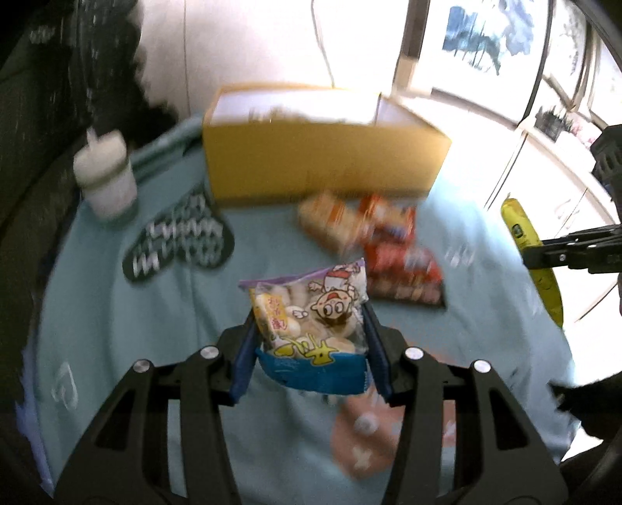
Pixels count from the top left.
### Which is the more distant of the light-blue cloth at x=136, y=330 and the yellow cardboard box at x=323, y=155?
yellow cardboard box

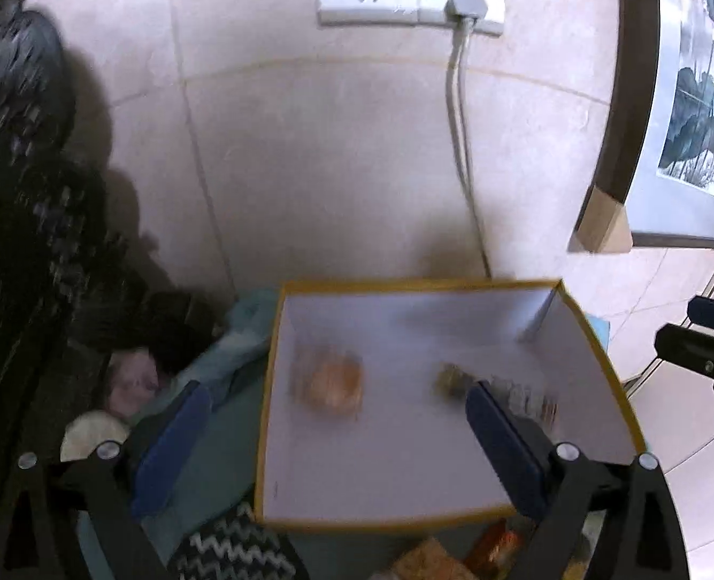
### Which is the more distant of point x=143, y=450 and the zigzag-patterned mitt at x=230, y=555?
zigzag-patterned mitt at x=230, y=555

